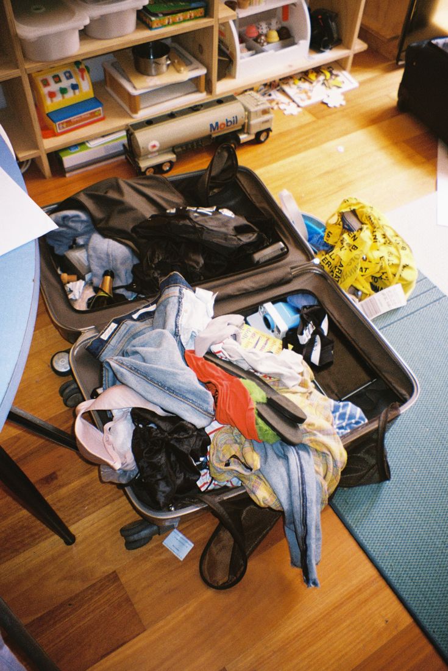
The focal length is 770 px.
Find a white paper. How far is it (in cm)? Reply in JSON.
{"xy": [383, 301], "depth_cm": 185.6}
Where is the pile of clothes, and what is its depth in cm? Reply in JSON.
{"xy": [215, 414], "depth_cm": 138.0}
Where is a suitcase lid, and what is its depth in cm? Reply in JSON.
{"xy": [224, 286], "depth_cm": 166.4}
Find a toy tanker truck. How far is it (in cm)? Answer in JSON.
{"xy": [197, 129], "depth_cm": 210.2}
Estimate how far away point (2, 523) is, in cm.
157.7
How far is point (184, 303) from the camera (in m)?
1.485
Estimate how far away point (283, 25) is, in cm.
240.7
